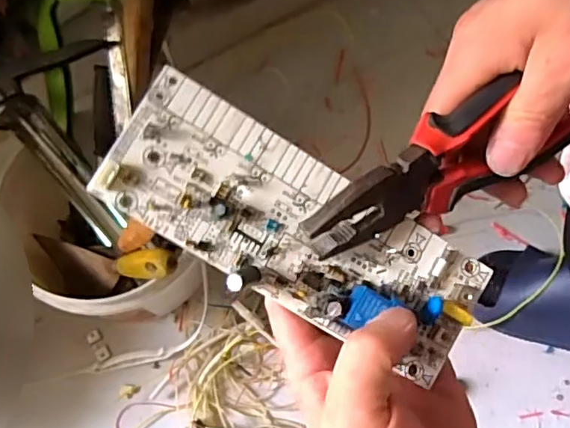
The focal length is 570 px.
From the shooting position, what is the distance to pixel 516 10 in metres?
0.249

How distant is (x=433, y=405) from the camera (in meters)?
0.277

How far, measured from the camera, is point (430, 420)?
0.267 meters

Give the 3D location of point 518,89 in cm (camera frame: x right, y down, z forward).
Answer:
(10.8, -5.7, 26.2)

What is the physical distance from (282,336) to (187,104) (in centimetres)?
12.0

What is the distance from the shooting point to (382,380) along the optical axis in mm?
231

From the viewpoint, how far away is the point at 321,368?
0.884 ft

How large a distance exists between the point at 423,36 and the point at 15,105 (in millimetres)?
615

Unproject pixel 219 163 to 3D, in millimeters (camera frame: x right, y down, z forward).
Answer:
(-31, -24, 277)

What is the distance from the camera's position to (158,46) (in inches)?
32.48

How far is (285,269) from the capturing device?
27.8 centimetres

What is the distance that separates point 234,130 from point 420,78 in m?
0.686

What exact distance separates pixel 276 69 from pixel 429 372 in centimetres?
65.8

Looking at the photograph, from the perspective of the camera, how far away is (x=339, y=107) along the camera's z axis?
859mm

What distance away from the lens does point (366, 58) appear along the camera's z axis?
2.949 feet

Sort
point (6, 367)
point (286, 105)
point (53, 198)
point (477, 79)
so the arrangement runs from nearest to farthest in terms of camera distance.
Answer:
point (477, 79), point (53, 198), point (286, 105), point (6, 367)

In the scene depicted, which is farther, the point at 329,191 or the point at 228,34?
the point at 228,34

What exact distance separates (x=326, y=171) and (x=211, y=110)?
6.3cm

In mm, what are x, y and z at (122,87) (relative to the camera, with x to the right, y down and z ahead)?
(-171, -133, 618)

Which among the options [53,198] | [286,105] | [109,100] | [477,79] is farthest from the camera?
[286,105]

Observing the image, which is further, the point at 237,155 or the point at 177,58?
the point at 177,58

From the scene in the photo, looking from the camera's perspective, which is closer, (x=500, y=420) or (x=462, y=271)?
(x=462, y=271)
